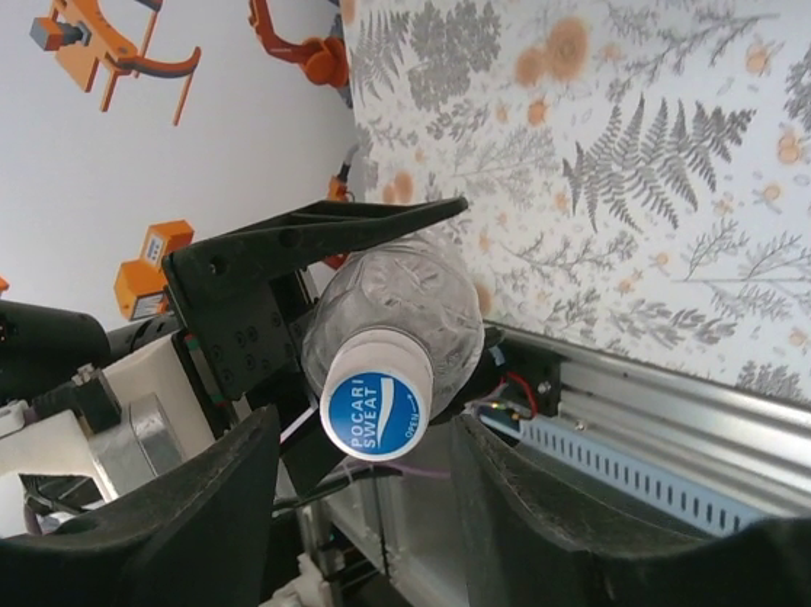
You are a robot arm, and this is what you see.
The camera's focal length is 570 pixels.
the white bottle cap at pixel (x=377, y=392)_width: 2.8 centimeters
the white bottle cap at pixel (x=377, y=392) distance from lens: 14.8 centimeters
